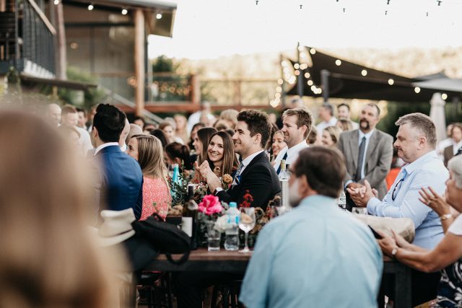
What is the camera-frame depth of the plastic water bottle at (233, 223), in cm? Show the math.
Edge pixels: (232, 202), (231, 250)
Actual span parallel to the image plane ≈ 28.0 cm
Span in the image = √((232 - 231)² + (250 - 202)²) = 48 px
Focal length ≈ 620 px
Distance from the camera = focal length · actual span / span in the image = 620 · 28.0 / 48 = 361.7 cm
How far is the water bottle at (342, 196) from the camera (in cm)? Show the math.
Edge pixels: (343, 186), (344, 209)
Actual span parallel to the image plane ≈ 16.2 cm
Span in the image = √((344 - 343)² + (209 - 186)²) = 23 px
Distance from the camera = focal length · actual span / span in the image = 620 · 16.2 / 23 = 436.7 cm
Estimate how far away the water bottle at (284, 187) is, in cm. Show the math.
Edge pixels: (283, 159), (284, 208)
Actual span parallel to the image plane ≈ 33.2 cm
Span in the image = √((284 - 283)² + (208 - 159)²) = 49 px
Distance from the camera = focal length · actual span / span in the image = 620 · 33.2 / 49 = 420.1 cm
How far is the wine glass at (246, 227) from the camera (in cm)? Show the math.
Edge pixels: (247, 207), (247, 252)
Actual span parallel to the image plane ≈ 25.5 cm
Span in the image = 252 - 207 = 45 px
Distance from the camera = focal length · actual span / span in the image = 620 · 25.5 / 45 = 351.3 cm
